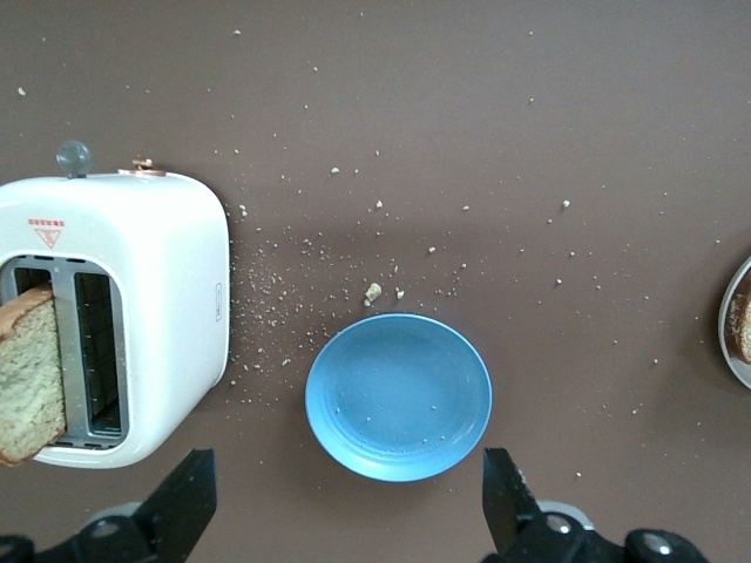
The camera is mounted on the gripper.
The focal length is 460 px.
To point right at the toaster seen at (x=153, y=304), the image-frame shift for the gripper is up.
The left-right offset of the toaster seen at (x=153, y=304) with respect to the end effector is one hundred fifty-two millimetres left.
